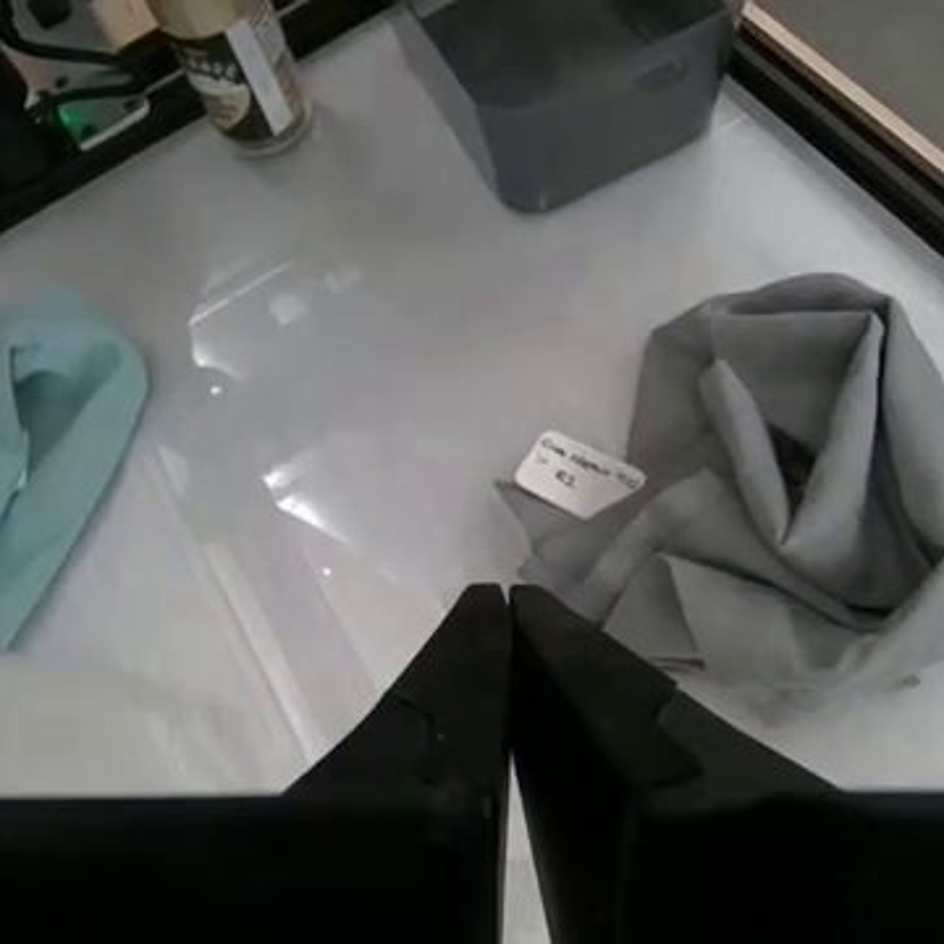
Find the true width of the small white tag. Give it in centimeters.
About 4 centimetres

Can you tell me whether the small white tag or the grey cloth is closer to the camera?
The grey cloth

